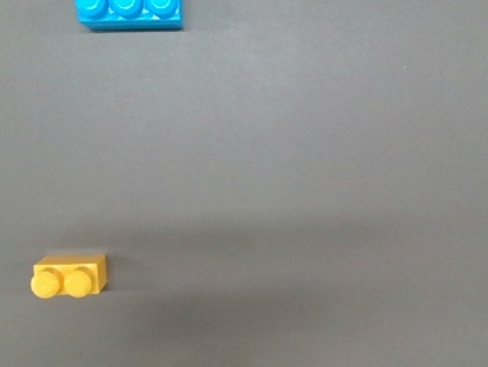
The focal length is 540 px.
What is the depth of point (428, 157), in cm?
55.9
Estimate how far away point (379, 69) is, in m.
0.54
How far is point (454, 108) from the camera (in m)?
0.55
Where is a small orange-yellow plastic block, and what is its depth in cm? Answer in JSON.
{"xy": [79, 276], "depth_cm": 50.8}
